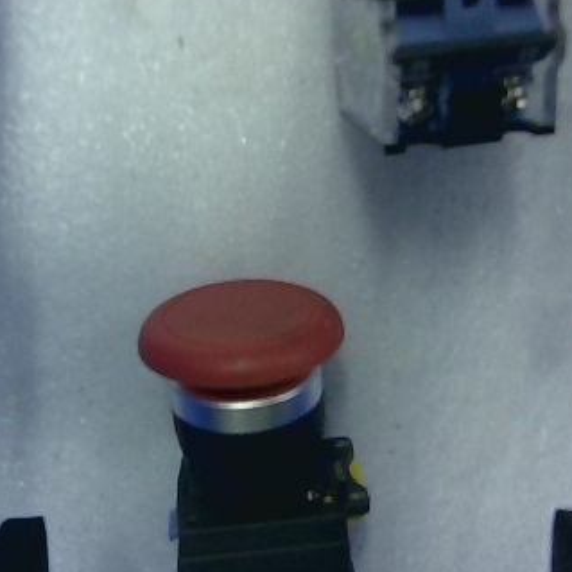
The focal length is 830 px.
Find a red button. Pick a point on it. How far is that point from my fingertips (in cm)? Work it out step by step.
Where the fingertips would meet: pixel (293, 536), depth ≈ 16.0 cm
Red button: pixel (237, 338), depth ≈ 14.9 cm
Ahead = object depth - fingertip depth = 14.9 - 16.0 = -1.1 cm
Right of the fingertips ≈ -1.1 cm
Down from the fingertips ≈ -4.0 cm
Straight-line distance = √(ahead² + right² + down²) = √((-1.1)² + (-1.1)² + (-4.0)²) = 4.3 cm
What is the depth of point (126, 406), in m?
0.18
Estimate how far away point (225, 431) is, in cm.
14.9
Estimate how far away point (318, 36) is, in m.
0.17
